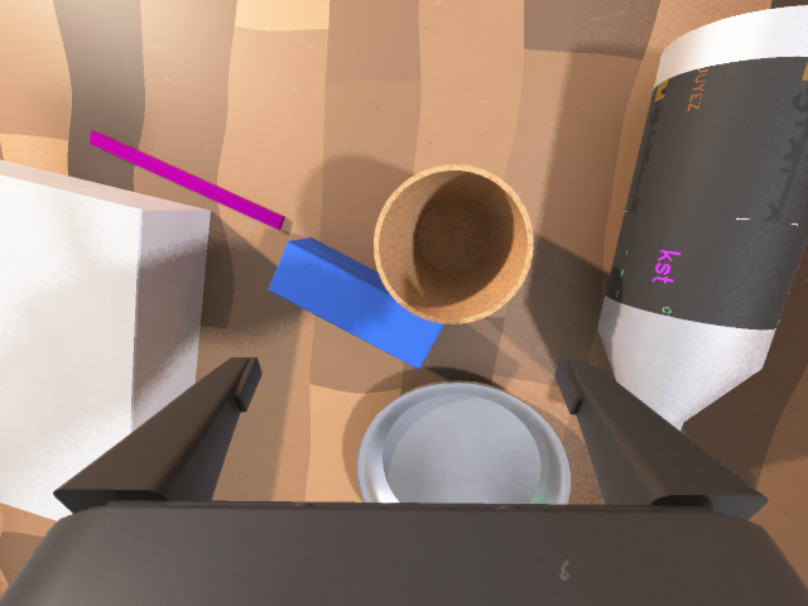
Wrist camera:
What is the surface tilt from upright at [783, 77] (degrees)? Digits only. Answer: 75
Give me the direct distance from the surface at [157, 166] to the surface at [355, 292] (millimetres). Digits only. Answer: 149
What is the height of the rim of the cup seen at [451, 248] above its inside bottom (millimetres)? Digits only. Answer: 72
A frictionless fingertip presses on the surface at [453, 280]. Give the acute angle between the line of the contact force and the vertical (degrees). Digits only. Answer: 80
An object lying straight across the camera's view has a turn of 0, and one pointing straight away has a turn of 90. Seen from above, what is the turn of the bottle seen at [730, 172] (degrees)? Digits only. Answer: 84
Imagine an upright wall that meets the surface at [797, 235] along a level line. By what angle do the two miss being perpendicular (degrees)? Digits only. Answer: 28
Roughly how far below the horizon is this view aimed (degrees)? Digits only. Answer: 75
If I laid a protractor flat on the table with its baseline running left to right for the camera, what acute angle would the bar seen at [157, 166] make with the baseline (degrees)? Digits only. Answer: 23
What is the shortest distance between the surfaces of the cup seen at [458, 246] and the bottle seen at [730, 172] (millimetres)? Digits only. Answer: 50
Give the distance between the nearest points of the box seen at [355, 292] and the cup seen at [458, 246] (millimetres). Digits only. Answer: 11
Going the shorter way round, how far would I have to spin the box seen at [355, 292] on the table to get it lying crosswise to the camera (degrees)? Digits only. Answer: 27
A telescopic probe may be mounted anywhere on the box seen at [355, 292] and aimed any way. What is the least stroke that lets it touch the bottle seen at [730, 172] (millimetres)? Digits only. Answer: 77
